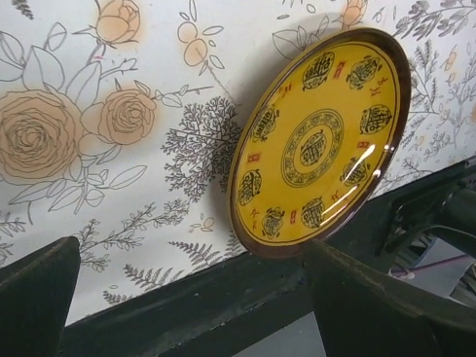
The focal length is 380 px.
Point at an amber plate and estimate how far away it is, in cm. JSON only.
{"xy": [319, 140], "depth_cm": 24.7}
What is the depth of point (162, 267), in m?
0.23
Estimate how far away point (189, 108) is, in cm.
18.6
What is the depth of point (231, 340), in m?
0.32
